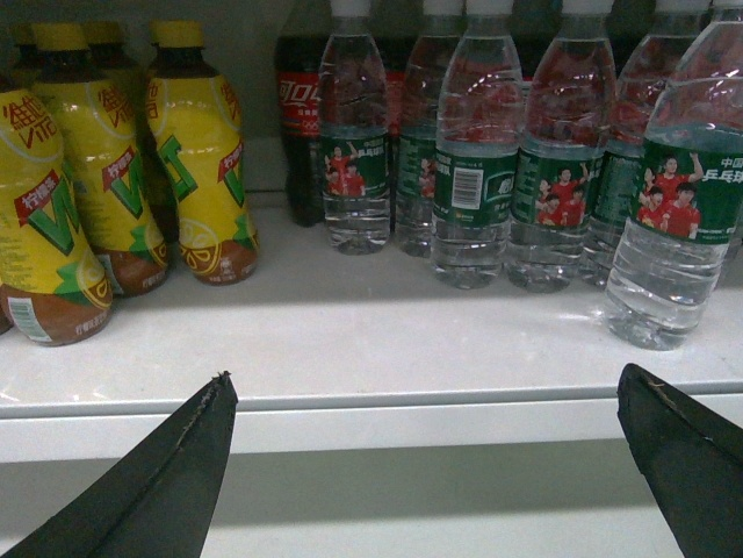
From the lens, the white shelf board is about 33 centimeters away.
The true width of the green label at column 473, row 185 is 6 centimeters.
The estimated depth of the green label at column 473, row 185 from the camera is 35 centimeters.
